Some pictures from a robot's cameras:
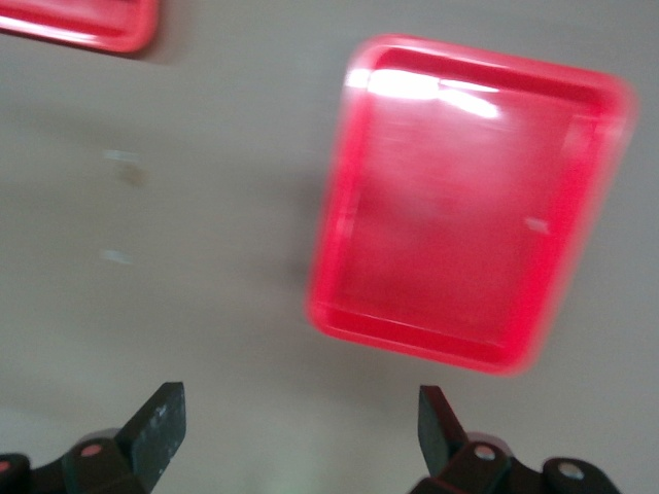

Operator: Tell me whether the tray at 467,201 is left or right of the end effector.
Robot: Right.
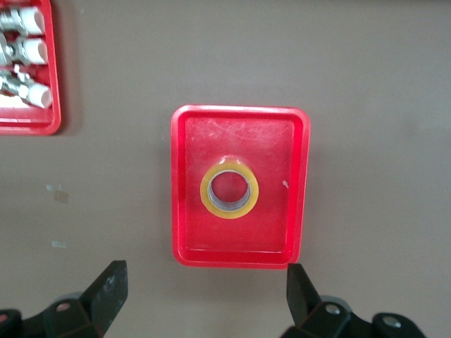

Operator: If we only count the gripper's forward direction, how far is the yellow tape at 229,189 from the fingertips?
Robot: 41.0 centimeters.
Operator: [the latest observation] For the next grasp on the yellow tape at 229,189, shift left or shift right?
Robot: Right.
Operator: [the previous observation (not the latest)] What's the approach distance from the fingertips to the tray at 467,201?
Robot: 29.0 centimeters.
